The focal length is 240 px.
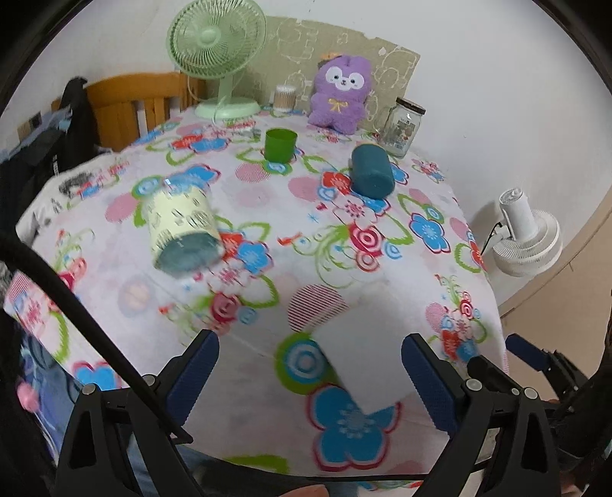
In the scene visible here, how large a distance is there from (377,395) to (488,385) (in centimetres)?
9.7

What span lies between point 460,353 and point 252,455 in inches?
9.31

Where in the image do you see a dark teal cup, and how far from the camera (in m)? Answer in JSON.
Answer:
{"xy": [371, 172], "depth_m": 0.312}

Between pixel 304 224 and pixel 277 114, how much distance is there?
0.422m

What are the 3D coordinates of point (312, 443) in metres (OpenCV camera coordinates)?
(0.004, 0.136, 0.144)

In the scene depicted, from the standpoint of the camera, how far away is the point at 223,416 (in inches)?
5.66

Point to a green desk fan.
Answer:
(216,50)

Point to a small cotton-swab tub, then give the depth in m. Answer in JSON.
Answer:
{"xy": [285, 98], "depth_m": 0.497}

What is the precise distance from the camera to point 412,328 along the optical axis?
8.84 inches

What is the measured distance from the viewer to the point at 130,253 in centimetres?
20.5

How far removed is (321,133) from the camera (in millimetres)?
476

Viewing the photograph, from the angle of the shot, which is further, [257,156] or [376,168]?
[257,156]

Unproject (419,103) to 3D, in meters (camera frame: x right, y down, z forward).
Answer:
(0.305, -0.447, 0.477)

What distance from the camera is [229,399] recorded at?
153mm

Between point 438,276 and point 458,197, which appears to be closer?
point 438,276

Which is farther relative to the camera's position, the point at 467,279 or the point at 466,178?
the point at 466,178

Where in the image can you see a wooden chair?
[130, 103]

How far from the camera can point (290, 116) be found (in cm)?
51.4

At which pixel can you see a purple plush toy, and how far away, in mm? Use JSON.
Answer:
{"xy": [340, 94], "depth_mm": 431}

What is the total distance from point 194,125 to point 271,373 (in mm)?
514

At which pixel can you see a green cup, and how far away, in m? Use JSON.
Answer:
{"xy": [280, 144], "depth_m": 0.329}

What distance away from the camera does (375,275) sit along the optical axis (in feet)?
0.840

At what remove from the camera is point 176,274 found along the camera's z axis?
205 millimetres
